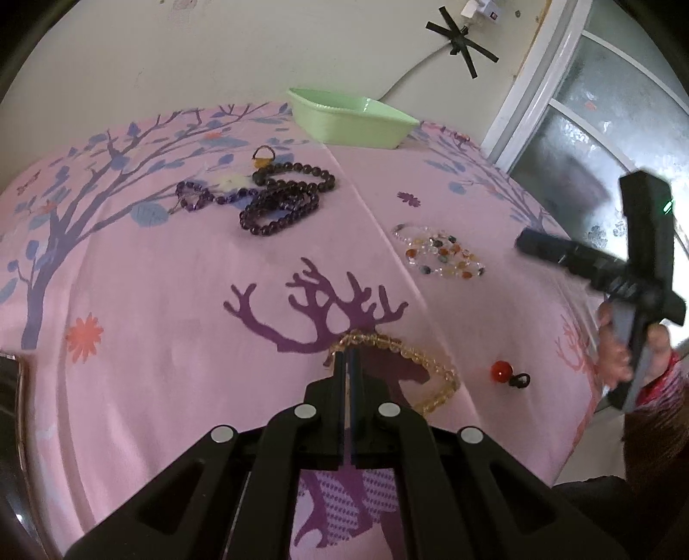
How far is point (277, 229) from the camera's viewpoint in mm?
184

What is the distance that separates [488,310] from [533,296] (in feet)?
0.297

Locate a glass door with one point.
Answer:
[603,142]

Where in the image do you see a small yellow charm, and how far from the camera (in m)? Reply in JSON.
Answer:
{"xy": [262, 157], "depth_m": 0.248}

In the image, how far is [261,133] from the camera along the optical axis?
0.292m

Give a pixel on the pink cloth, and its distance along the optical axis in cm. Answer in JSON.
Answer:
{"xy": [172, 301], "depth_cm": 13.0}

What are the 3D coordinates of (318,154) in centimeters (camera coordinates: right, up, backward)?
(-3.1, 16.2, -27.7)

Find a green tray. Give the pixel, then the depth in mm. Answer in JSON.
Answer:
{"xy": [353, 118], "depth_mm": 274}

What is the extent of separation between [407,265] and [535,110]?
669mm

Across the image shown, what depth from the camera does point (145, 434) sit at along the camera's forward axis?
8.7 centimetres

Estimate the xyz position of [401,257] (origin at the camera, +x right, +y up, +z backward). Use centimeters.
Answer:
(4.4, 2.8, -20.0)

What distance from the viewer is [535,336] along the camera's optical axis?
19.6 centimetres

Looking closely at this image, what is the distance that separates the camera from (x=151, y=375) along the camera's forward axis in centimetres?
10.4

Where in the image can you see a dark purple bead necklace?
[283,198]

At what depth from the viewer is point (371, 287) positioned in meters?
0.174

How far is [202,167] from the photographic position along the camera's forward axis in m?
0.214

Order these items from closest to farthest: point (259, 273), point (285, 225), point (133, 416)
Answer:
point (133, 416) < point (259, 273) < point (285, 225)

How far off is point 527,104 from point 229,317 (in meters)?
0.800

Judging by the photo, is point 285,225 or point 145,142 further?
point 145,142

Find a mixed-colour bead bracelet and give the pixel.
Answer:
[443, 254]

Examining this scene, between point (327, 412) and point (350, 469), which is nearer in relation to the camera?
point (327, 412)

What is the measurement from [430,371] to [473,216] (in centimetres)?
21.8

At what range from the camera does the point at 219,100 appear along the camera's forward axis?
1.032 feet
